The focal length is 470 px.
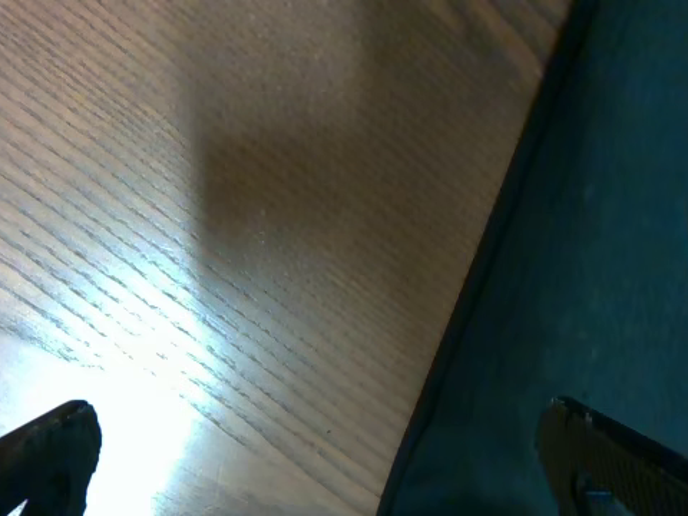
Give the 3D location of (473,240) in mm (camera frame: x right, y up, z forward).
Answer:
(53, 7, 193)

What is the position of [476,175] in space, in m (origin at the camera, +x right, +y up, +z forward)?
(0.053, 0.033, 0.189)

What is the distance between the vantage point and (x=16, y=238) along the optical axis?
0.522 ft

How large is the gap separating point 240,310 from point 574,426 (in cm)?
12.4

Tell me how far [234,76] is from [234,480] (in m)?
0.159

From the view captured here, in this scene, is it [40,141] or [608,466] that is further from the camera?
[40,141]

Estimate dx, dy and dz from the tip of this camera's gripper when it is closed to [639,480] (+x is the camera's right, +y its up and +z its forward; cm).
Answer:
(4.9, 0.2, -2.6)

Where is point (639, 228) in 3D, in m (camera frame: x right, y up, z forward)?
(0.129, 0.013, 0.208)

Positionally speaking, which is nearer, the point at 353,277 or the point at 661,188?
the point at 353,277

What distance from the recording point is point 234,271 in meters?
0.176

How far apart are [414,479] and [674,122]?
0.621ft

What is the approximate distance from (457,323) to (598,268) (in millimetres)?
68

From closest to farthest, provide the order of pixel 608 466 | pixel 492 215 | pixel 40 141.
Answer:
pixel 608 466 < pixel 40 141 < pixel 492 215

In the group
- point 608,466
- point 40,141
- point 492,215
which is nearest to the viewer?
point 608,466

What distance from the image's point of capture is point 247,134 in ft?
0.554

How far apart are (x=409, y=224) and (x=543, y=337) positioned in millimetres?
81

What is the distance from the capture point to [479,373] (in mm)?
203

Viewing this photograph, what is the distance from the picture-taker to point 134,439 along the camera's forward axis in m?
0.179

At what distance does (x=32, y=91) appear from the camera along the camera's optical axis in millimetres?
153

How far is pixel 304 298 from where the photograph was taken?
0.600 feet

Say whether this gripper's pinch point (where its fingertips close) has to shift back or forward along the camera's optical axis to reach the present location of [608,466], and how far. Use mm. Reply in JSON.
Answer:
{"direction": "back", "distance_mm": 20}

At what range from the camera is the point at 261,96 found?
6.61 inches

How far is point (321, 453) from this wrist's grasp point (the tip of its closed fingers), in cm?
11.1

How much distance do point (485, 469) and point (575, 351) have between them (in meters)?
0.067

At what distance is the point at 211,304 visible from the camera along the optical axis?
0.176 meters

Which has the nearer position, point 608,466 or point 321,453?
point 608,466

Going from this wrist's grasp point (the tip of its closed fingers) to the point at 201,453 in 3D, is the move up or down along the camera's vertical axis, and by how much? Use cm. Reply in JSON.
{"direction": "down", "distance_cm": 4.5}
